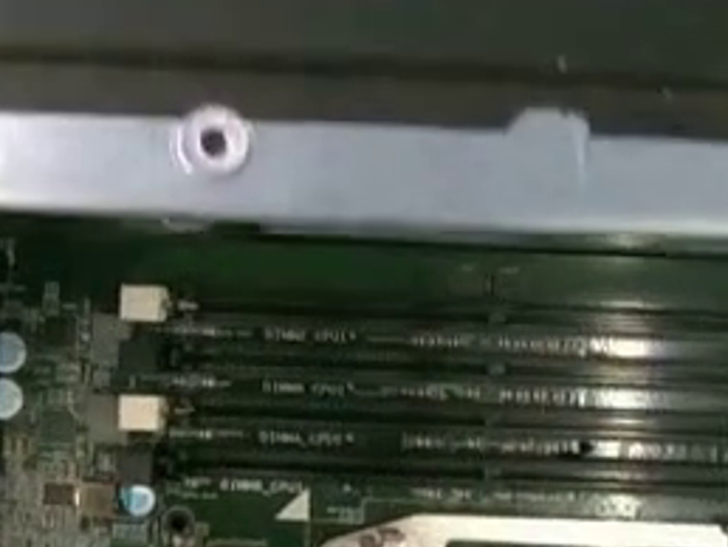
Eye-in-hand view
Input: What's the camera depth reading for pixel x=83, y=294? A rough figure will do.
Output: Around 218 mm.
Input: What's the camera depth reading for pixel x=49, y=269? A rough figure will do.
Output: Around 217 mm.
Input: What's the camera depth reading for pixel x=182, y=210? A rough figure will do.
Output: Around 76 mm.
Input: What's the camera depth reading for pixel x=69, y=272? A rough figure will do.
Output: Around 218 mm.
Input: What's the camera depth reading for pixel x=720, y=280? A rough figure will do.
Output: Around 239 mm.
